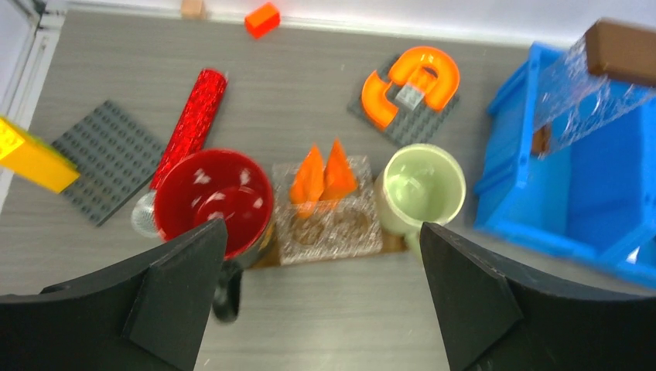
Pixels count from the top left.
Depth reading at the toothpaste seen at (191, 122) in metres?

0.431 m.

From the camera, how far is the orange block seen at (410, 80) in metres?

0.487 m.

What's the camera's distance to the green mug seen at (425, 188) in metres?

0.414 m.

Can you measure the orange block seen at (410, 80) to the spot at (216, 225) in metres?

0.422 m.

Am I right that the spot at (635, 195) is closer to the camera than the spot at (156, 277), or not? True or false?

False.

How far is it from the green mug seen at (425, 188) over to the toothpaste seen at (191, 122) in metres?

0.309 m.

